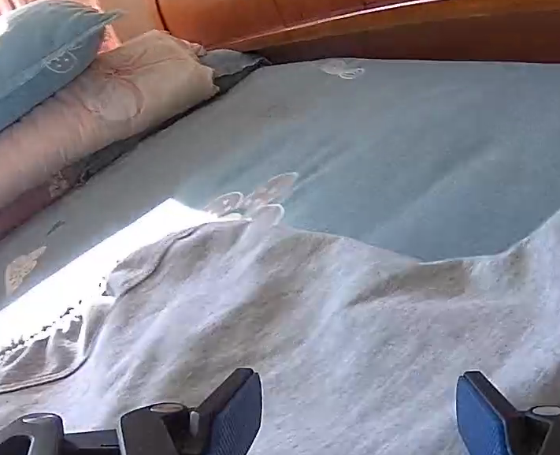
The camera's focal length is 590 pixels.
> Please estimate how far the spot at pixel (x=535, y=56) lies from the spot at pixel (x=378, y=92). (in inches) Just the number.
7
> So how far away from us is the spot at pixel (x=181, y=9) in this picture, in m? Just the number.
1.35
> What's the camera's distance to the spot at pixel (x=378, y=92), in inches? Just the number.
22
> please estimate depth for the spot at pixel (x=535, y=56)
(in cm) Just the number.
45
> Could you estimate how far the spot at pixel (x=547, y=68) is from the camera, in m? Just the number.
0.43
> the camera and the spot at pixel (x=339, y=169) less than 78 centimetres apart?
Yes.
